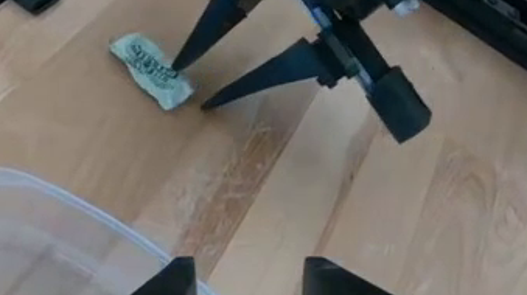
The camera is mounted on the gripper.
1. how far is the container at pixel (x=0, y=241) away from the gripper tips
Give it in centimetres.
15.1
